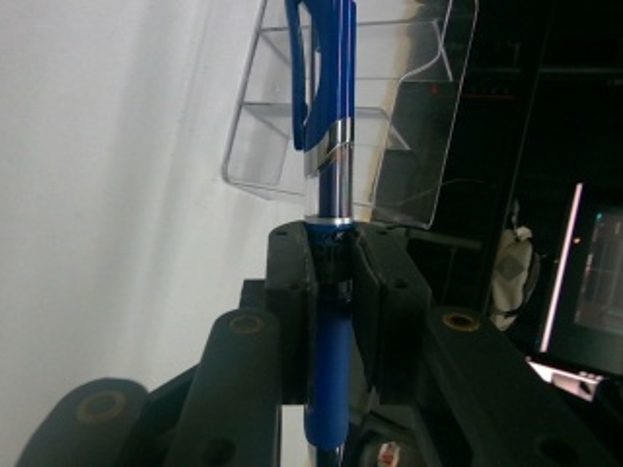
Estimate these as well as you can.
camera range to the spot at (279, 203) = 282mm
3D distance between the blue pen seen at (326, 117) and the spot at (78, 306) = 132mm
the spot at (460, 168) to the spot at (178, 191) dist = 1593mm
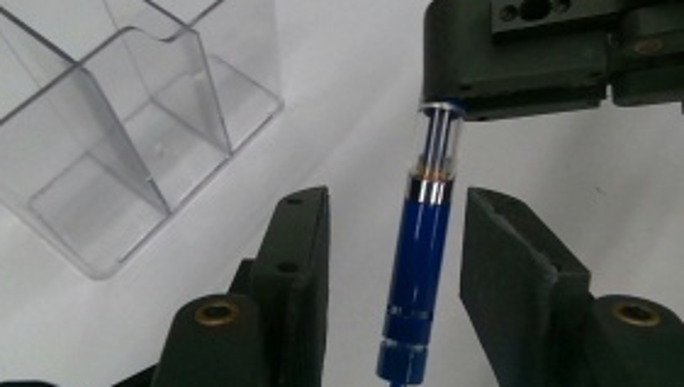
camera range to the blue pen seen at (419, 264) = 115mm
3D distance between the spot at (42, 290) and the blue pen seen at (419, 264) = 187mm
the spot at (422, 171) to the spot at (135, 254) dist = 161mm
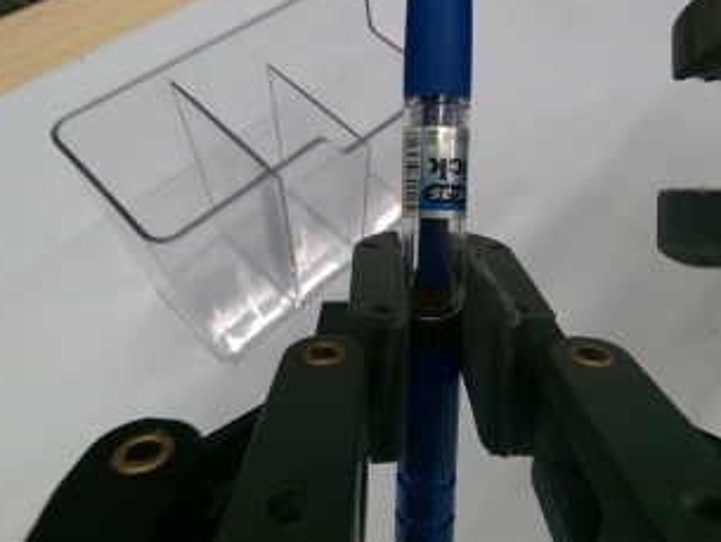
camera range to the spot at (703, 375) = 234mm
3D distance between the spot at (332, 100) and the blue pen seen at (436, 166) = 159mm
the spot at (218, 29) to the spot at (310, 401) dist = 341mm
